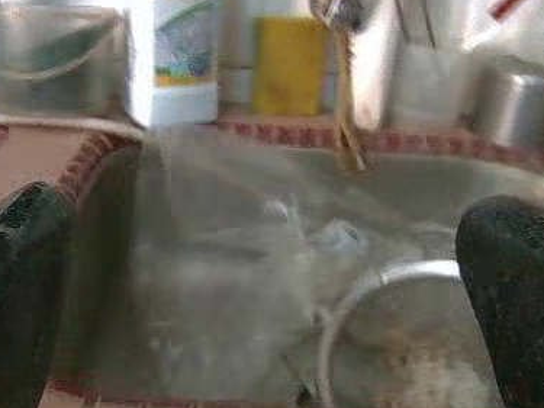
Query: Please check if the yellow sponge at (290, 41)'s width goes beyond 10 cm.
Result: no
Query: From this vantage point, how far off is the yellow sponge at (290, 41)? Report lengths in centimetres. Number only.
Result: 53.9
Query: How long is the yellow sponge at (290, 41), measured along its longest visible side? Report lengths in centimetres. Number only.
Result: 9.0
